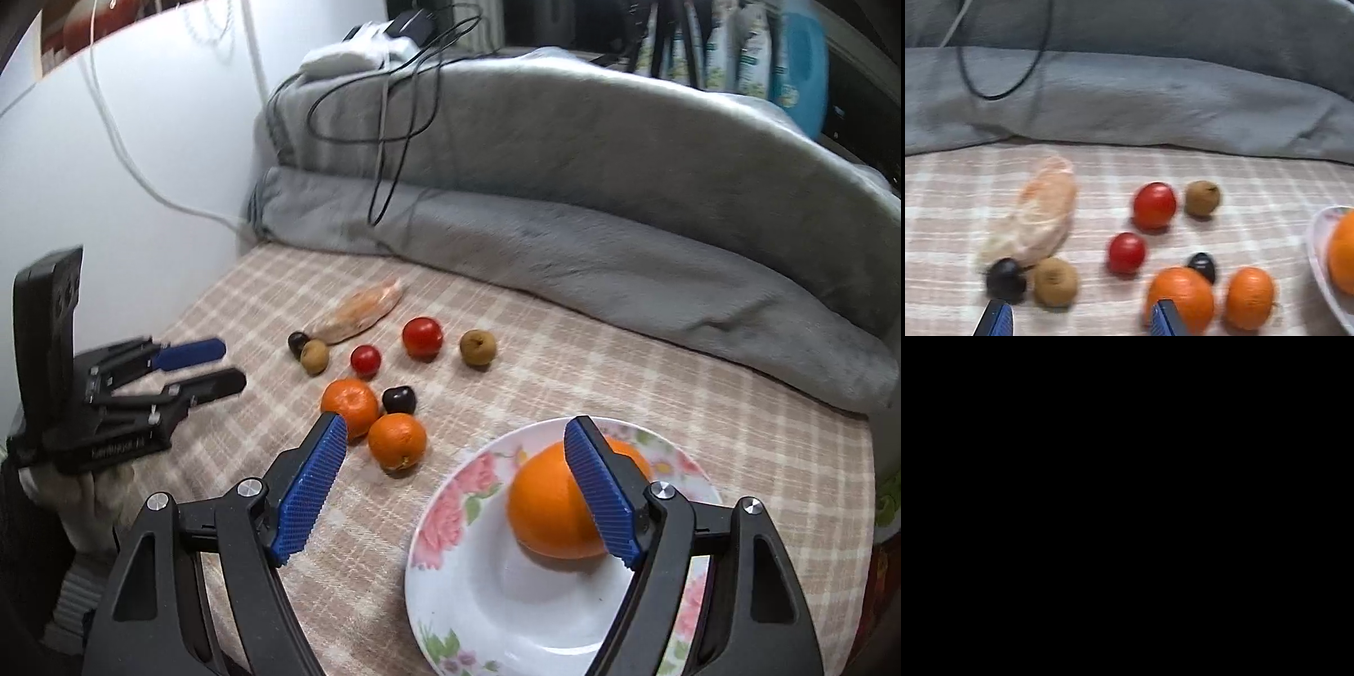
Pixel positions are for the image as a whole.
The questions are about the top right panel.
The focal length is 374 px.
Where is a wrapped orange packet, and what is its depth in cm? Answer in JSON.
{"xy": [1037, 218], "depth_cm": 21.8}
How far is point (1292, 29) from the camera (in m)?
0.324
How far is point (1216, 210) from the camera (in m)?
0.268
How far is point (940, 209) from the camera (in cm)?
23.9
